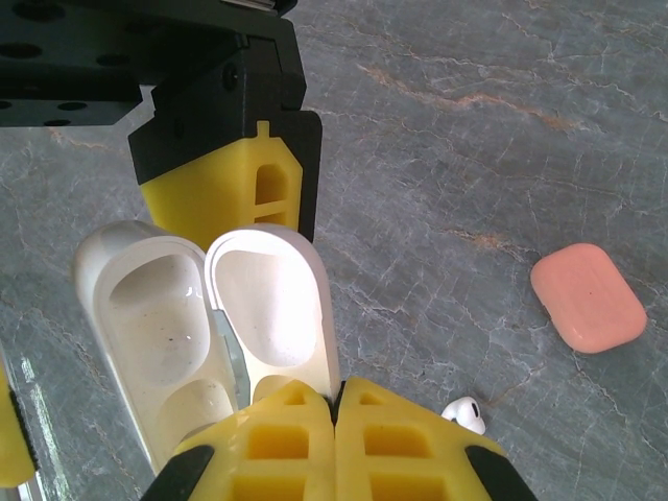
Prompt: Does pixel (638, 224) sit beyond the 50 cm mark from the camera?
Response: nope

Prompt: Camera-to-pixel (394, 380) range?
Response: roughly 25.7 cm

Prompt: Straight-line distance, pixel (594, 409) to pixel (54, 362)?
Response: roughly 38.5 cm

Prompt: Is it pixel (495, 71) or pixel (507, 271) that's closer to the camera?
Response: pixel (507, 271)

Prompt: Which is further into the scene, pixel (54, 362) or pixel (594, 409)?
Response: pixel (54, 362)

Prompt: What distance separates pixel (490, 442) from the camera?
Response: roughly 6.4 cm

